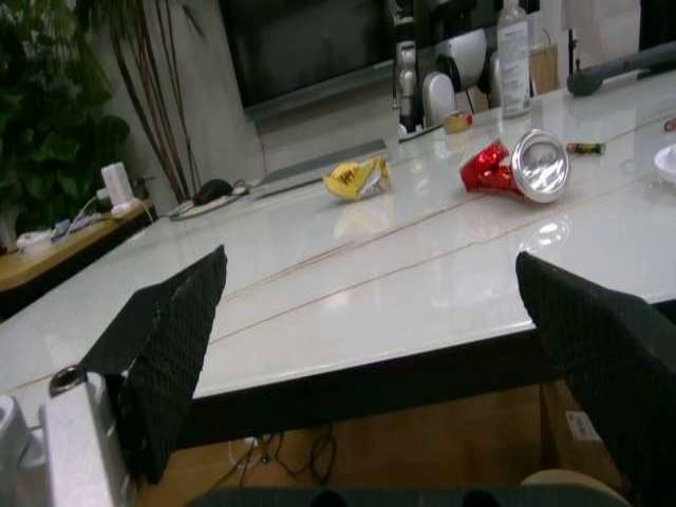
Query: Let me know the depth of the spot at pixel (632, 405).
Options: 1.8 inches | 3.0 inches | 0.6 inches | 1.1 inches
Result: 3.0 inches
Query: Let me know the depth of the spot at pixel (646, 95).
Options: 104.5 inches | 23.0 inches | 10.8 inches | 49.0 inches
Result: 23.0 inches
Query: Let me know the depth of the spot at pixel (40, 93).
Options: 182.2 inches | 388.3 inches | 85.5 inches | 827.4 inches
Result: 85.5 inches
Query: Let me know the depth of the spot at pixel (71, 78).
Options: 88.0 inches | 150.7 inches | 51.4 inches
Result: 88.0 inches
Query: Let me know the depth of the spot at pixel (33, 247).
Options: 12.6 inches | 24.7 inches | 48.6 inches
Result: 48.6 inches
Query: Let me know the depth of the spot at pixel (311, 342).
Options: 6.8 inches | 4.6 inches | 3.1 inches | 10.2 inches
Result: 10.2 inches
